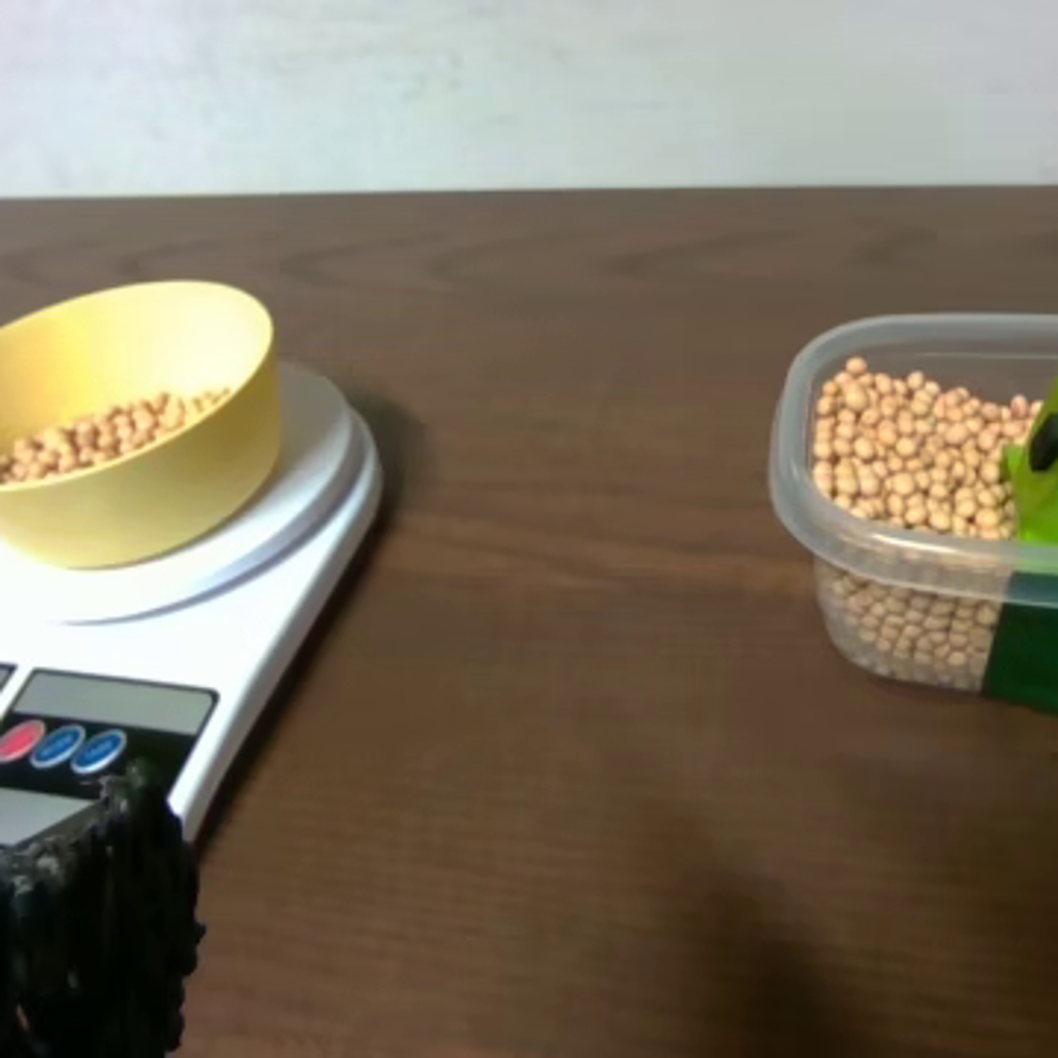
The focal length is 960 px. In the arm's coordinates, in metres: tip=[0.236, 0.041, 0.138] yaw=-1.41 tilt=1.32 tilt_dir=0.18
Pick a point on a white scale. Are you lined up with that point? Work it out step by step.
White scale: at (24, 674)
Going straight down, the gripper lands: below the picture
Gap right in the picture ≈ -0.203 m
Gap up in the picture ≈ 0.144 m
Picture right, in the arm's axes = (cos(yaw), sin(yaw)) = (cos(-1.41), sin(-1.41)) = (0.160, -0.987)
Picture up, in the arm's axes = (-sin(yaw), cos(yaw)) = (0.987, 0.160)
Move = gap right × picture right + gap up × picture up = -0.203 × (0.160, -0.987) + 0.144 × (0.987, 0.160) = (0.110, 0.223) m
Goal = tip + move = (0.236, 0.041) + (0.110, 0.223) = (0.346, 0.264) m
Distance to move = √(0.110² + 0.223²) = 0.249 m
Lined up (within 0.02 m)? 0.249 ≥ 0.02, so no
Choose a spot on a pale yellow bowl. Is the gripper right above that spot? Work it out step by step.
Pale yellow bowl: at (148, 339)
Going straight down, the gripper lands: below the picture
Gap right in the picture ≈ -0.193 m
Gap up in the picture ≈ 0.264 m
Picture right, in the arm's axes = (cos(yaw), sin(yaw)) = (cos(-1.41), sin(-1.41)) = (0.160, -0.987)
Picture up, in the arm's axes = (-sin(yaw), cos(yaw)) = (0.987, 0.160)
Move = gap right × picture right + gap up × picture up = -0.193 × (0.160, -0.987) + 0.264 × (0.987, 0.160) = (0.230, 0.233) m
Goal = tip + move = (0.236, 0.041) + (0.230, 0.233) = (0.466, 0.274) m
Distance to move = √(0.230² + 0.233²) = 0.327 m
Lined up (within 0.02 m)? 0.327 ≥ 0.02, so no
